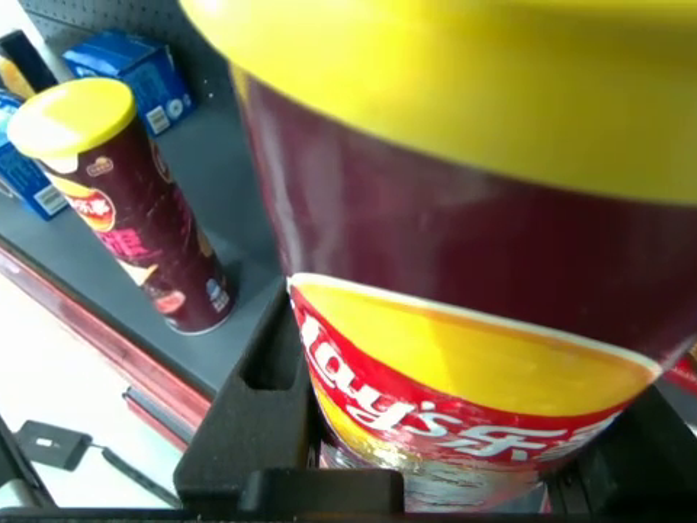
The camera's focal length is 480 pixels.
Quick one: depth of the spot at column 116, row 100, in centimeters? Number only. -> 28.2
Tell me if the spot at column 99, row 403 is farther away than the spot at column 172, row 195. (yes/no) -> Yes
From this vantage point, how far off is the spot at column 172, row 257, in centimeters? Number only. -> 35.4
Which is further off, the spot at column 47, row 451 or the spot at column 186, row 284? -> spot at column 47, row 451
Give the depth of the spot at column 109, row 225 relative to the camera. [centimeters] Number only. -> 31.4
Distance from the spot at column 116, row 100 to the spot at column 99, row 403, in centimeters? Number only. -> 136.0
